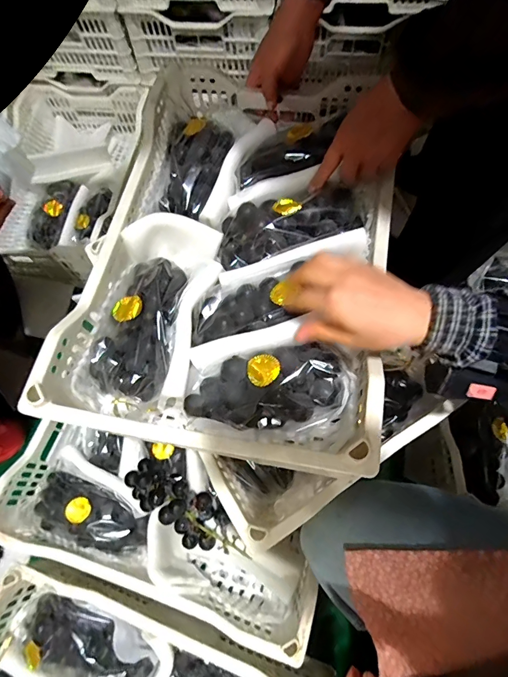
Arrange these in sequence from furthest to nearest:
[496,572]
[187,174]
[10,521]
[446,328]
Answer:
[10,521]
[187,174]
[496,572]
[446,328]

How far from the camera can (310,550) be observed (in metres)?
0.481

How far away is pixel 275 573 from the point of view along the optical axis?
57.2 cm

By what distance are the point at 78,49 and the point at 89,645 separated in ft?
3.874

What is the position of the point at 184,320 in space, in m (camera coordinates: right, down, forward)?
(-0.086, -0.022, 0.455)

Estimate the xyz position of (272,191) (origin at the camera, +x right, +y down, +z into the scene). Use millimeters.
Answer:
(25, -201, 500)

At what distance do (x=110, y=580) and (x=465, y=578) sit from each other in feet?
1.568

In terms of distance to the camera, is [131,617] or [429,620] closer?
[429,620]

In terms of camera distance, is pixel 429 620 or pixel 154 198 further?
pixel 154 198

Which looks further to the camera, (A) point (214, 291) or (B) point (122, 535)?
(B) point (122, 535)

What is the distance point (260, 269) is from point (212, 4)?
666 millimetres

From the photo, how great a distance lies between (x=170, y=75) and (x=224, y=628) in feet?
2.536

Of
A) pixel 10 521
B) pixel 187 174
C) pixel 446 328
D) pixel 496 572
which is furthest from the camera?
pixel 10 521

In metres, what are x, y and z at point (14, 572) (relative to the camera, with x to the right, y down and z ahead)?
(-0.348, 0.340, 0.532)

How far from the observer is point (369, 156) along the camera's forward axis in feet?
1.353

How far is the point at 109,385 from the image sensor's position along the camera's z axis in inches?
16.50

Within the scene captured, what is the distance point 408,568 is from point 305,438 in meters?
0.174

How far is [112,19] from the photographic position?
784 millimetres

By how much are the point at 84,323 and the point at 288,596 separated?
20.45 inches

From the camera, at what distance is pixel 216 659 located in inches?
19.78

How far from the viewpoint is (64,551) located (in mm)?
566

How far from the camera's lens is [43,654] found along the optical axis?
0.517 metres

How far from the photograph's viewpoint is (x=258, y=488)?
1.624 feet
